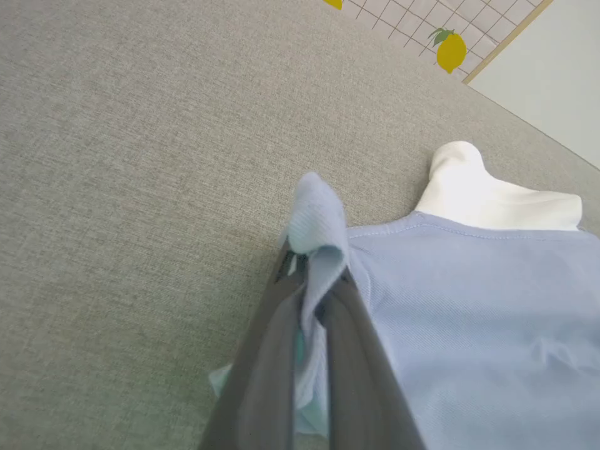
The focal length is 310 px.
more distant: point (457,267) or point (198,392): point (457,267)
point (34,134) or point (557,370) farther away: point (557,370)
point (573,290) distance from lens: 0.223 m
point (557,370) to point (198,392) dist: 0.217 m
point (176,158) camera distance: 0.158 m
